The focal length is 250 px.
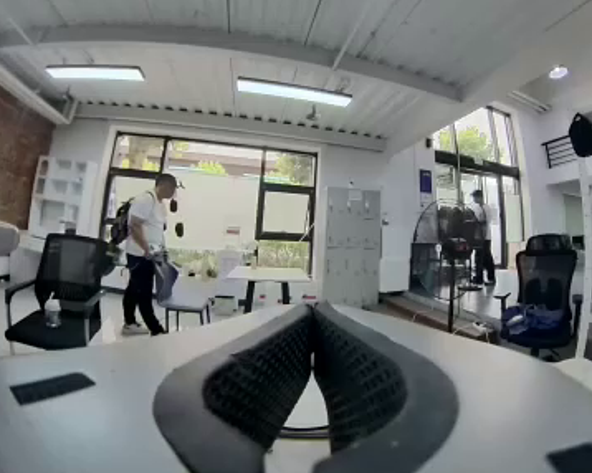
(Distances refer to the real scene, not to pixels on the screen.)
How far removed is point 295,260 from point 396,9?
4512 millimetres

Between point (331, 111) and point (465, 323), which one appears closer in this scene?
point (465, 323)

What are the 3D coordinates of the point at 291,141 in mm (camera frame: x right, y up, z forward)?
(-98, 1891, 4808)

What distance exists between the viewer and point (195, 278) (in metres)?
4.637

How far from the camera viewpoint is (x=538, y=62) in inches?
64.35

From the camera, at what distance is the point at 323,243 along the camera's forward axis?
4.388m

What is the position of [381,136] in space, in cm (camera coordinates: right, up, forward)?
(179.5, 205.1, 480.5)

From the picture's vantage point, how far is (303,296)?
14.695 ft

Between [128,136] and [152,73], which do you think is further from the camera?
[128,136]

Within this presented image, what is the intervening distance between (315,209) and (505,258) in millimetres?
5941

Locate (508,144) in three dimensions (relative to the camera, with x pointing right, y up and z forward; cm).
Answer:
(690.7, 263.1, 621.0)

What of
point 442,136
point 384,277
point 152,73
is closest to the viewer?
point 152,73

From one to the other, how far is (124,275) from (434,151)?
7.092 m

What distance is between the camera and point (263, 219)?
16.552ft

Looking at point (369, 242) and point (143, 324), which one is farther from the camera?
point (369, 242)

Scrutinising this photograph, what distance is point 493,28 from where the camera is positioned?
1564 mm

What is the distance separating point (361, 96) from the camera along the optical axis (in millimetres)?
3313

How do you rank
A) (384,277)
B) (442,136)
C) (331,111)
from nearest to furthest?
(331,111) < (384,277) < (442,136)

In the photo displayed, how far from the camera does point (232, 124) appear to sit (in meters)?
4.312

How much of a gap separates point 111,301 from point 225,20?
14.302ft

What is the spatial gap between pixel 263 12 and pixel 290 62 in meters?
0.613

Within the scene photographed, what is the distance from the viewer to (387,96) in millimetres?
3229

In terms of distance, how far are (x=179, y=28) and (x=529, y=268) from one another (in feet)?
14.804
